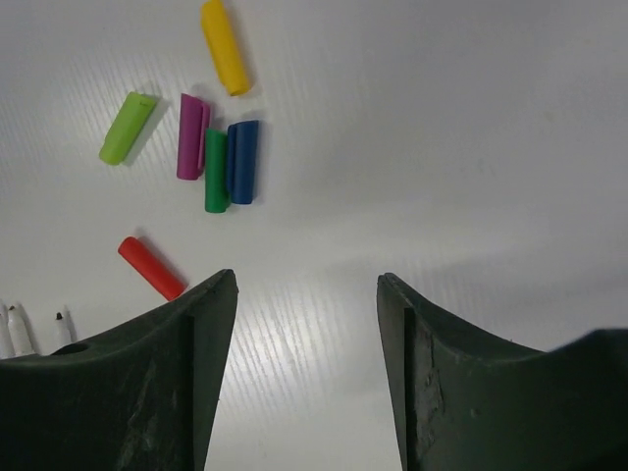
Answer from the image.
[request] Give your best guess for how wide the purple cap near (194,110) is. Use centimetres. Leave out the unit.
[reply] 1.2
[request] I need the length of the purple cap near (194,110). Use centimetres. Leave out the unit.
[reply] 4.0
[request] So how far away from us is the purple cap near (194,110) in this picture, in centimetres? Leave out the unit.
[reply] 18.7
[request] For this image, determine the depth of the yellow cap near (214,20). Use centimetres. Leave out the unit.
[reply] 17.7
